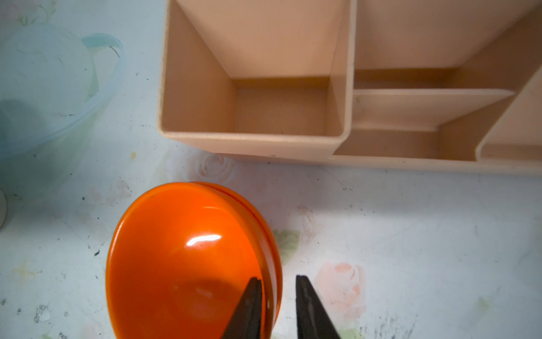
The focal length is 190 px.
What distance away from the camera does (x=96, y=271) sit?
199 mm

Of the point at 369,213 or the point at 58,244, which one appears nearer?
the point at 369,213

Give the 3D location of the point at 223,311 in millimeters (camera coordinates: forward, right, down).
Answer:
(129, -32, 87)

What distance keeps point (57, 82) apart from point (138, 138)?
0.128 m

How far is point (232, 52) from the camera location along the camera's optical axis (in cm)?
12.6

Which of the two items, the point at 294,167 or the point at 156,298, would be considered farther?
the point at 294,167

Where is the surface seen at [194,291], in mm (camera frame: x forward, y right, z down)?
(129, -53, 75)

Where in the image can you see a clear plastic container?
[44, 88]

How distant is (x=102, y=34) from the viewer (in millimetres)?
216

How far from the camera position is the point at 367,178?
0.542ft

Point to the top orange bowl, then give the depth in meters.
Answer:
[181, 264], 0.130 meters

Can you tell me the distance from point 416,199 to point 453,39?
0.106 meters

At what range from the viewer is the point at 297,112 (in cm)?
17.1

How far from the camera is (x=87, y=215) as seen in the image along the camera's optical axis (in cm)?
20.4

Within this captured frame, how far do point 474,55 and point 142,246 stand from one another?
234mm

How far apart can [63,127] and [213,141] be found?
0.798ft

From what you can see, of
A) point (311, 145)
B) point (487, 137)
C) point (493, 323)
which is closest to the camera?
point (311, 145)

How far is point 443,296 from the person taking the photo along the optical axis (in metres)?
0.152

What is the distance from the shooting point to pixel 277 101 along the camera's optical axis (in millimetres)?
173
